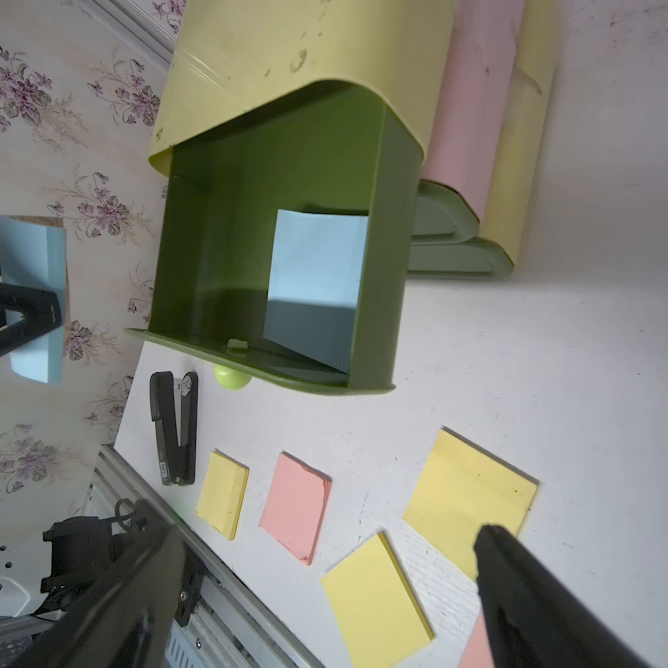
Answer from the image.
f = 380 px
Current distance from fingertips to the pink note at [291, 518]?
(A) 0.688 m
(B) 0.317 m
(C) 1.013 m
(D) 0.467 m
B
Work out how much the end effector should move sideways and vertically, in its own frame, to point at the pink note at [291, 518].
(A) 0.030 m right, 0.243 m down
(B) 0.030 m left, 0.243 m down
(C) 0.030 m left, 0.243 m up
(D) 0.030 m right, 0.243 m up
B
